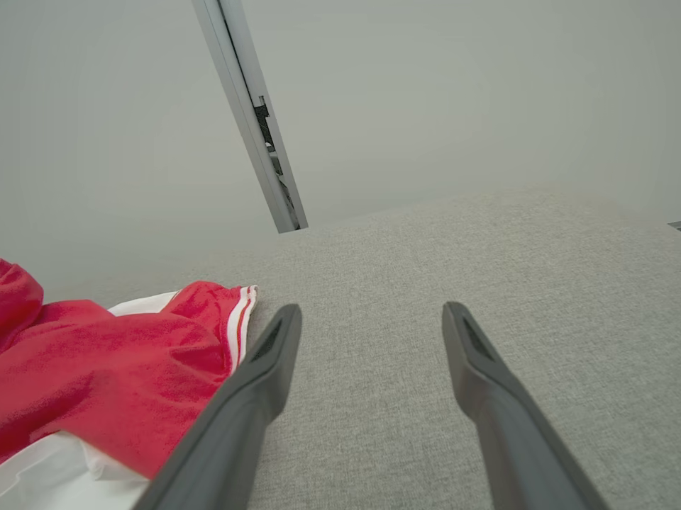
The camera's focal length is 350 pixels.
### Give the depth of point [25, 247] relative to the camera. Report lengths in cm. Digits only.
72.4

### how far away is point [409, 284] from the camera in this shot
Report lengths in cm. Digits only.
28.0

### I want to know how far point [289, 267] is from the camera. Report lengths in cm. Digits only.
34.9

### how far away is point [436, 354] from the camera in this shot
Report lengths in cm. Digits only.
20.9

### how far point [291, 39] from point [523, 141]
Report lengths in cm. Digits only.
47.5

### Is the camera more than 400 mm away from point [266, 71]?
yes

